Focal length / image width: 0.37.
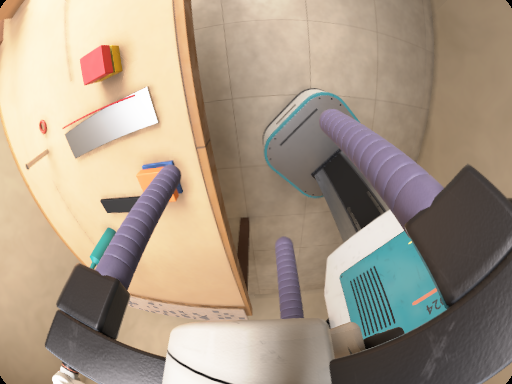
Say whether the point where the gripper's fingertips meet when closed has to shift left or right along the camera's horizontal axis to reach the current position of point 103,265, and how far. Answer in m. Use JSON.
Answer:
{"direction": "left", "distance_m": 0.065}

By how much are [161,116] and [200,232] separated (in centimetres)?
32.7

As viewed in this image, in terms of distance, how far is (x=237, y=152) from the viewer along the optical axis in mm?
1181

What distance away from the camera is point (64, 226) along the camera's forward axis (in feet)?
1.790

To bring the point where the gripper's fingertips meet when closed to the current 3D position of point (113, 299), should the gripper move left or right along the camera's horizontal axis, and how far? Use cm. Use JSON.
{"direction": "left", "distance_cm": 5.6}

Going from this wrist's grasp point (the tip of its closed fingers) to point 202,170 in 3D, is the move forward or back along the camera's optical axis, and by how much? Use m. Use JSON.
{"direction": "forward", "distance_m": 0.263}

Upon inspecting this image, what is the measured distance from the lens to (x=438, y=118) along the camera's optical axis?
0.841 metres

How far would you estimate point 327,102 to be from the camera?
0.753 meters

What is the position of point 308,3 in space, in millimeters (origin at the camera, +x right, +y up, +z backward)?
(283, 1016, -634)

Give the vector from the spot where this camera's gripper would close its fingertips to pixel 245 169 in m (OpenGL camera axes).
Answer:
(-0.073, 0.143, -1.112)

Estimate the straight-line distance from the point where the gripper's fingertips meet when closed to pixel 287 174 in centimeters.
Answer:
85.5

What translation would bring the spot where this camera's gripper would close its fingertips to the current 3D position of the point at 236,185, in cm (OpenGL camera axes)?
(-14.0, 3.9, -118.6)

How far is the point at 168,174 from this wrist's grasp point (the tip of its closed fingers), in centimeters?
6.6

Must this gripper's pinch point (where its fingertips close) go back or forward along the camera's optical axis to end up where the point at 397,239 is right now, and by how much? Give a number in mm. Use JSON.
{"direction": "forward", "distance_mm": 134}

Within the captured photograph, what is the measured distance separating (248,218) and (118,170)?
3.817ft

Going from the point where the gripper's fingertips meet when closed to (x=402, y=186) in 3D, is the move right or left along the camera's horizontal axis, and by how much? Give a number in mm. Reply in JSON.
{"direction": "right", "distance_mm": 36}

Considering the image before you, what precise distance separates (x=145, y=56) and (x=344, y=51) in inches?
41.13

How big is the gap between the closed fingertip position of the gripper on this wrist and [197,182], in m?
0.309

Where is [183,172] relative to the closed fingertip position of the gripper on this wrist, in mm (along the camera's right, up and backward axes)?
(-165, 37, -261)

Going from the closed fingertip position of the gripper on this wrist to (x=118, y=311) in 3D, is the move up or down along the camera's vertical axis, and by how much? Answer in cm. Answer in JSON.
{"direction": "down", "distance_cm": 5.3}
